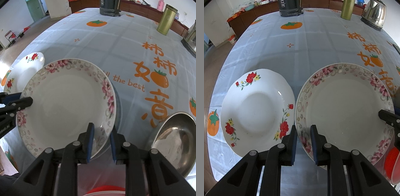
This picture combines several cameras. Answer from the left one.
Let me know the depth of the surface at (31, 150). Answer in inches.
4.1 in
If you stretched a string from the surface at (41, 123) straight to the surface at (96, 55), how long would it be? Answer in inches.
7.8 in
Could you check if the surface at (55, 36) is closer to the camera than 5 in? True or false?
False
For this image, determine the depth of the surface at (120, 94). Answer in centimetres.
17.7 cm
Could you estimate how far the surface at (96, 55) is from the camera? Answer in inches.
8.7 in
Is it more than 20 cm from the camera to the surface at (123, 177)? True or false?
False
